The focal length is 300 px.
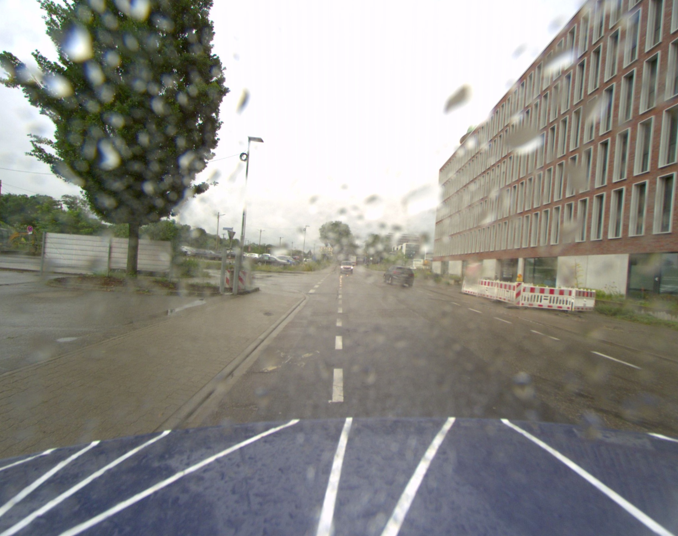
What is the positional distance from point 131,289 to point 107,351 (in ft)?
22.3

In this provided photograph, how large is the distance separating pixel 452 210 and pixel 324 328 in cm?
4686

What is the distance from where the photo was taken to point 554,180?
2317cm

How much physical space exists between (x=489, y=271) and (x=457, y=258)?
11.5m

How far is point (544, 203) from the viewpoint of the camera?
24.3 metres

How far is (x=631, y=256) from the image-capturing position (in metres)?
16.0

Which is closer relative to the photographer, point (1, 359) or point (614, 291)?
point (1, 359)

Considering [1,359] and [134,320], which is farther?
[134,320]

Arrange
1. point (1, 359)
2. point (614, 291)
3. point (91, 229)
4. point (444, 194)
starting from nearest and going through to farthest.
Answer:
point (1, 359) → point (614, 291) → point (91, 229) → point (444, 194)

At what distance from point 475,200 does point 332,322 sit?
37644 millimetres

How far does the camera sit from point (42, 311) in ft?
23.8

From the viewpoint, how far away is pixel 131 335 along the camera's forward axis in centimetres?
566

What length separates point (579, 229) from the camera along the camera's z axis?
2018cm

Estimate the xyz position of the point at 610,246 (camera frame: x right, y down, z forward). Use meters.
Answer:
(16.30, -1.28, 17.56)

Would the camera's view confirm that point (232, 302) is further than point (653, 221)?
No

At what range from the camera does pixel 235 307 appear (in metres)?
9.44

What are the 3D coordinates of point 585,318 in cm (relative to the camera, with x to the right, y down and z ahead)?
(993, 201, 1185)

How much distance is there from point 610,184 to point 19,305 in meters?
27.0

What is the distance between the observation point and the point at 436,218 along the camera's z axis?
59.0 meters

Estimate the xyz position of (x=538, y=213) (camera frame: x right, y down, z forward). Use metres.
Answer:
(17.22, -4.64, 25.43)

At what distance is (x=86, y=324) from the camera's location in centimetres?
633

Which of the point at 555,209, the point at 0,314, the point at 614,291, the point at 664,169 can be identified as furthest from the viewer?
the point at 555,209

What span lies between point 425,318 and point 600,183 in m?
18.6
